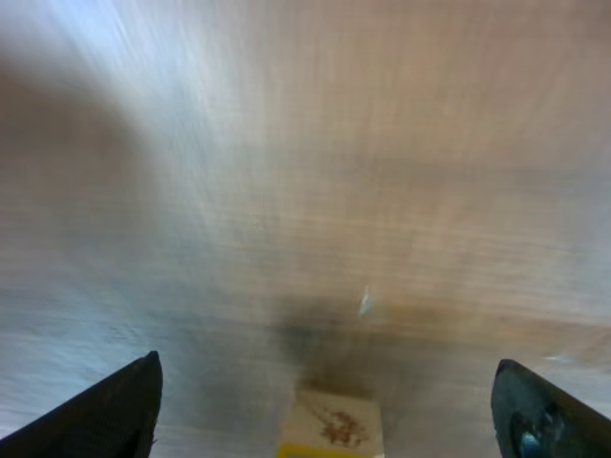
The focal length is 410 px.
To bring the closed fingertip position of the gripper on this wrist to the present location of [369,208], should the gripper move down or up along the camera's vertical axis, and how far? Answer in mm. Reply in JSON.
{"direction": "up", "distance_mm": 41}

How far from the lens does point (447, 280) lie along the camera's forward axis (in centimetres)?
12.3

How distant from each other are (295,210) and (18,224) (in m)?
0.089

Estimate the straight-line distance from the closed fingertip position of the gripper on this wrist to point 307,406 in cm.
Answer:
3.5

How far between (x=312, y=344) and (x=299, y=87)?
0.079 m

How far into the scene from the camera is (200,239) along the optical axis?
0.130m

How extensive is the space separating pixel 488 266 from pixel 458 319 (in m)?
0.019

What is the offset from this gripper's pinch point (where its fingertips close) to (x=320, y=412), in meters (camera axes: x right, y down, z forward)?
(0.000, 0.020, 0.027)

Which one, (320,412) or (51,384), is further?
(51,384)

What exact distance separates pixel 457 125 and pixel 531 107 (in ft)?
0.068

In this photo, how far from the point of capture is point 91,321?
0.459 ft

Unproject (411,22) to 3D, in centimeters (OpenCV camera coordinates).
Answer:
(2.9, -5.7, 11.1)

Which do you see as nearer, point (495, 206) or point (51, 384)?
point (495, 206)

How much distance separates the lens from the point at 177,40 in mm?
119

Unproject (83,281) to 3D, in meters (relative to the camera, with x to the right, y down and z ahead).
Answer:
(-0.072, 0.017, 0.137)

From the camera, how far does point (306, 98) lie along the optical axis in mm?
118

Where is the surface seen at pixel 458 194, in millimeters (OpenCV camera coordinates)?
(45, -10, 118)

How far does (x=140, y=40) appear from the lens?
0.120m

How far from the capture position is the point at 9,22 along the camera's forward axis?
0.404ft

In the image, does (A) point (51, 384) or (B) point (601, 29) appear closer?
(B) point (601, 29)

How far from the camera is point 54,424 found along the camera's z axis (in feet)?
0.213

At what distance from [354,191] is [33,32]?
104mm

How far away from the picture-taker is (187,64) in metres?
0.120

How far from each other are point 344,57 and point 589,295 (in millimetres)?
101

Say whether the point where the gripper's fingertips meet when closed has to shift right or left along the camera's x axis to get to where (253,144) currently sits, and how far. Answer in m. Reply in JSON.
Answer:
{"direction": "left", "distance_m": 0.020}
